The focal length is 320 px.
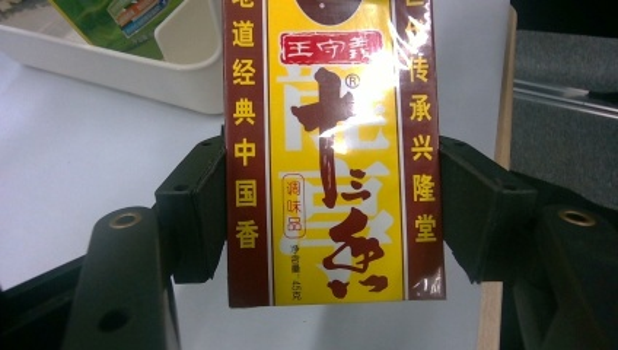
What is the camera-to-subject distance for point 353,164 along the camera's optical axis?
80 millimetres

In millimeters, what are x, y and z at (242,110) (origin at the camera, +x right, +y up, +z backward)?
(-17, 16, -79)

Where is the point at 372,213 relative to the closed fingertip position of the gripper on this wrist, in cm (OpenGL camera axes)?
(1.1, -1.4, 2.9)

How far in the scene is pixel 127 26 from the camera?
0.635 feet

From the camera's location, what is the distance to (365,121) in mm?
81

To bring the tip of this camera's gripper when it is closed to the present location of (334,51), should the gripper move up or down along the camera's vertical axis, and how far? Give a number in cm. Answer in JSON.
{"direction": "up", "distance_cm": 2.7}

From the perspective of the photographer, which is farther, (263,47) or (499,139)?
(499,139)

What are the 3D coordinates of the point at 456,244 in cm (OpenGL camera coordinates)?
(3.6, -1.7, -7.6)

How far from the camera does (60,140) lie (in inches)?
8.55

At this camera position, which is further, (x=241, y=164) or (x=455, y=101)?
(x=455, y=101)

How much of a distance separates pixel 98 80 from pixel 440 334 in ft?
0.879

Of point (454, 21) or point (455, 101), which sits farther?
point (454, 21)

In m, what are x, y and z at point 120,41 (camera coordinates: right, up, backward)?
(-0.119, 0.084, -0.197)

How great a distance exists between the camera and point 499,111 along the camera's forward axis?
0.204m

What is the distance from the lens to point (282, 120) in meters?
0.080

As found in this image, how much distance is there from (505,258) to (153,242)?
70mm

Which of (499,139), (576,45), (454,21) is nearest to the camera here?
(499,139)

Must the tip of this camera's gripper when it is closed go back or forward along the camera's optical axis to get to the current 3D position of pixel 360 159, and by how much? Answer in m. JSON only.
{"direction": "back", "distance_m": 0.028}

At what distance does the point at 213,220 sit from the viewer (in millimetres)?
70

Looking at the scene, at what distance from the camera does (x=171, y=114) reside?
22.2cm

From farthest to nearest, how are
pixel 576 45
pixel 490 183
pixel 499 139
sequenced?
pixel 576 45, pixel 499 139, pixel 490 183

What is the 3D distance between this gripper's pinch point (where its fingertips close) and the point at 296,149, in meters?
0.030

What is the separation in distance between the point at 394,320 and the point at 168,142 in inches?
6.77

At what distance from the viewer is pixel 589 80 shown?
1112 mm

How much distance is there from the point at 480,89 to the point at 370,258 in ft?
0.612

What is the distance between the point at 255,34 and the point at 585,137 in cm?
126.5
